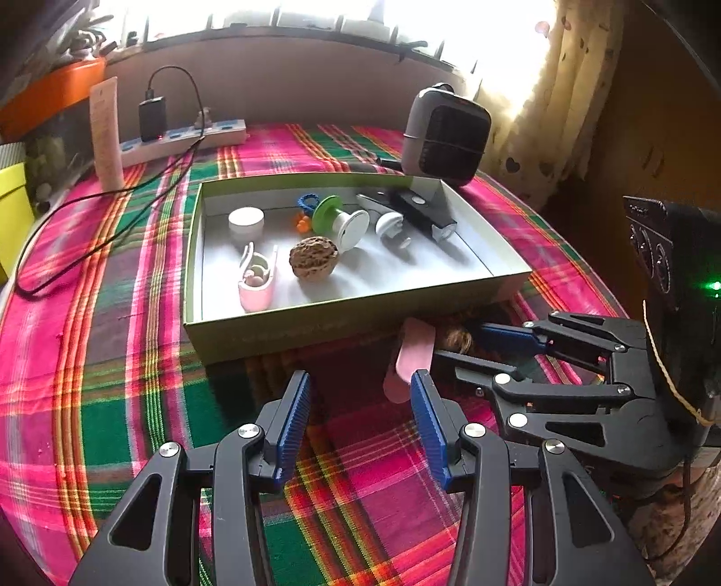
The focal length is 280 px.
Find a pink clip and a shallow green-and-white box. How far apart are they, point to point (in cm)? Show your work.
Pink clip: pixel (417, 334), depth ≈ 14.6 cm
Shallow green-and-white box: pixel (379, 283), depth ≈ 19.4 cm
Difference in the image plane ≈ 3.5 cm
Depth difference = 19.4 - 14.6 = 4.8 cm
Total distance = sqrt(difference in the image plane^2 + depth difference^2) = sqrt(3.5^2 + 4.8^2) = 5.9 cm
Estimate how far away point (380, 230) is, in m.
0.22
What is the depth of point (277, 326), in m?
0.12
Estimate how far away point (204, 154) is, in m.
0.29
